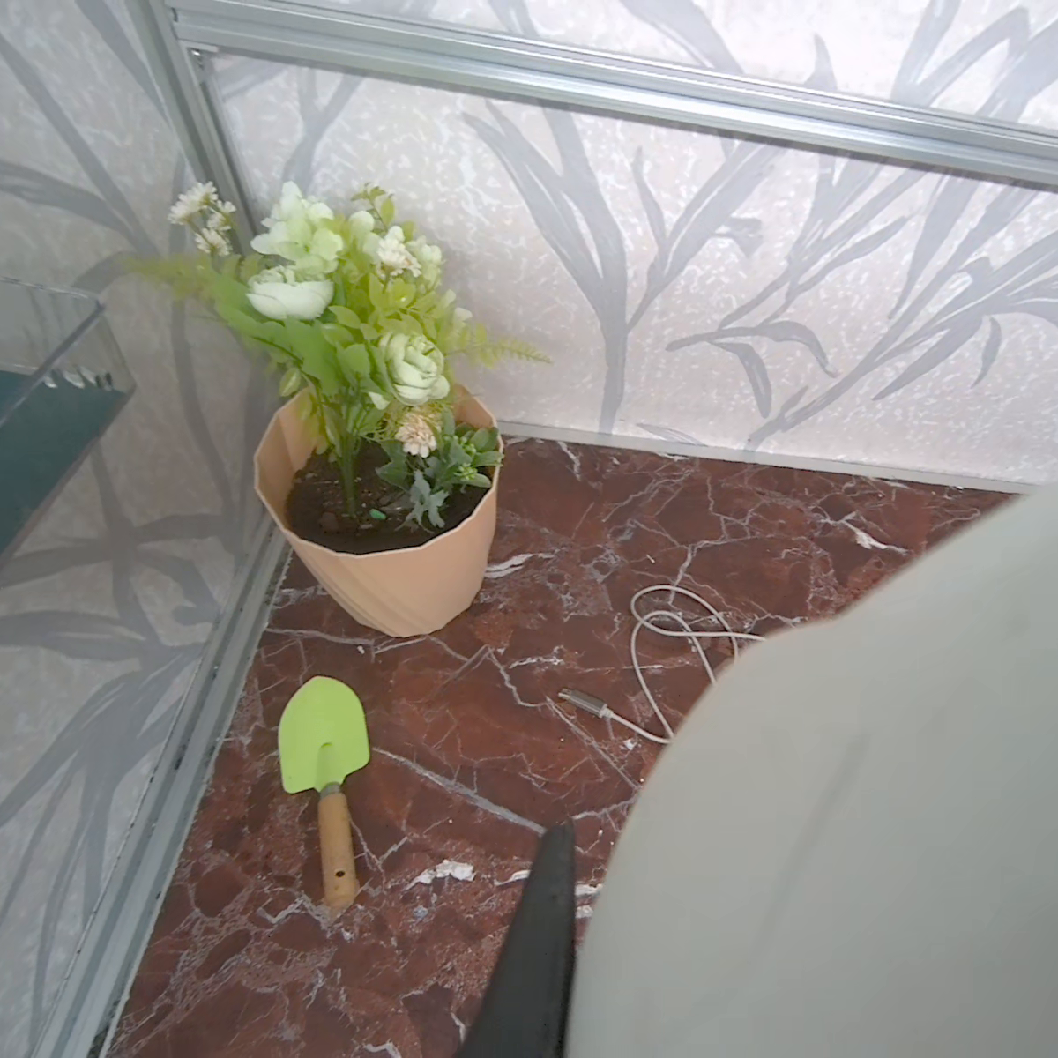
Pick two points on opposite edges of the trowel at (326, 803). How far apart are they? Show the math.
Real span ≈ 18.9 cm
Opposite edges: (319, 677), (333, 909)
Span in the image = √((333 - 319)² + (909 - 677)²) = 232 px
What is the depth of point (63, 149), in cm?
40.8
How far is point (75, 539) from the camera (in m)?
0.45
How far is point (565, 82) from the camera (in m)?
0.47
